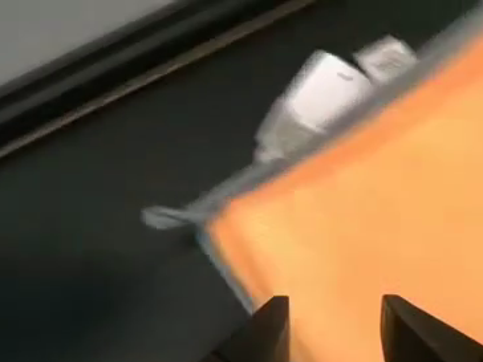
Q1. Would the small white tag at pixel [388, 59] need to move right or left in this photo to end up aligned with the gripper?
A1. left

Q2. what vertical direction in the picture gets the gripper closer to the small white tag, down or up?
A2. up

